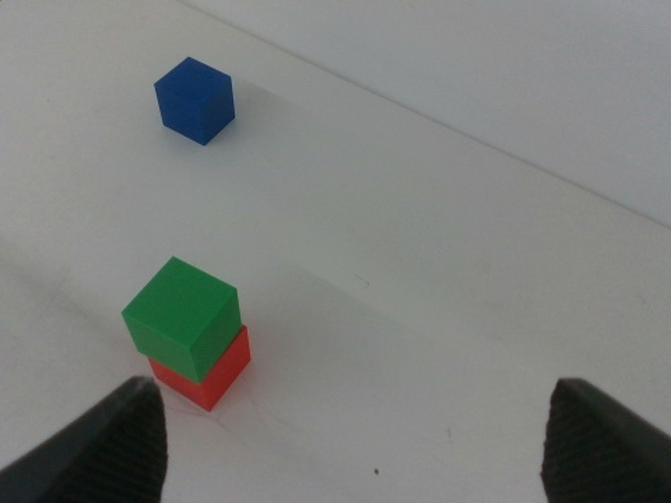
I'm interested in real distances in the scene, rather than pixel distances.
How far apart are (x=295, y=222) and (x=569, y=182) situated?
26.7 centimetres

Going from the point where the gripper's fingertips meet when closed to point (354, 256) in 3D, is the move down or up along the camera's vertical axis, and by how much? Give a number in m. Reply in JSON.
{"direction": "up", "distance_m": 0.028}

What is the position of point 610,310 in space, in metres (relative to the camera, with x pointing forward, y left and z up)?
(0.528, -0.225, -0.049)

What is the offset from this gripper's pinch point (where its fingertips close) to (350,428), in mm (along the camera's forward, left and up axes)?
(332, -7, -94)

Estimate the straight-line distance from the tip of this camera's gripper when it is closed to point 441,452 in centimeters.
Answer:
35.2

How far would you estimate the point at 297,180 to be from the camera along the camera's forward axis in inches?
23.21

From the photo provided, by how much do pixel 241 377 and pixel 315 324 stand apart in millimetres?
72

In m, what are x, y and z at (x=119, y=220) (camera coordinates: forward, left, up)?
(0.547, 0.189, 0.027)

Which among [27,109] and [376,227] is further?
[27,109]

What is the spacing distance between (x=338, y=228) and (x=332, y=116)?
14.6cm

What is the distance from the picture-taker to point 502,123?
24.06 inches

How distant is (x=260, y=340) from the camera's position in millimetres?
488

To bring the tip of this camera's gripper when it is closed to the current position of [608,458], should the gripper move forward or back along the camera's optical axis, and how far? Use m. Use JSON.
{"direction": "back", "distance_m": 0.023}

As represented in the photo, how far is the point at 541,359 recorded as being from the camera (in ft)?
1.628

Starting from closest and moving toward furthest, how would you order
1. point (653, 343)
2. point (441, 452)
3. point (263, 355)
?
point (441, 452), point (263, 355), point (653, 343)

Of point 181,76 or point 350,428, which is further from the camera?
point 181,76

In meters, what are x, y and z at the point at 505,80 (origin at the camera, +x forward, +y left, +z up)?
(0.578, -0.153, 0.155)

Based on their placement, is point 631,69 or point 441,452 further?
point 631,69

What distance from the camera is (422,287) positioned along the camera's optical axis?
529mm

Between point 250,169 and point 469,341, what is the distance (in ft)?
0.835

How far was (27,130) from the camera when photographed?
60.4 cm

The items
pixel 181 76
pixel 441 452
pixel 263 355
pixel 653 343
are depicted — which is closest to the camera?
pixel 441 452

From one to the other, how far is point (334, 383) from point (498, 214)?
22.9cm

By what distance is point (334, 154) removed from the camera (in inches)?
24.15

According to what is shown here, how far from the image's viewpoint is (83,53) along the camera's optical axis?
0.678 meters

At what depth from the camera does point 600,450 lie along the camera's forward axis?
9.9cm

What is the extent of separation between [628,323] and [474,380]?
5.65 inches
